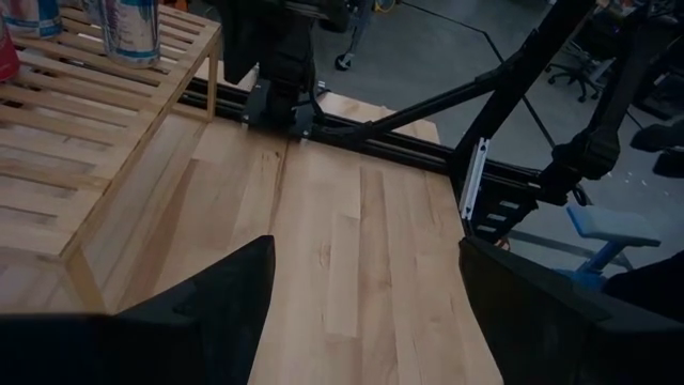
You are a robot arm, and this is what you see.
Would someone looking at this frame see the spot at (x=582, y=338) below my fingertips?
yes
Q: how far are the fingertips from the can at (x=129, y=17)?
378 millimetres
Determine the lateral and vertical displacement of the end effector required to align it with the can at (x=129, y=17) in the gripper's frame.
left: 225 millimetres, up: 106 millimetres
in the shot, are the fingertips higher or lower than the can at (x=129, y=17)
lower
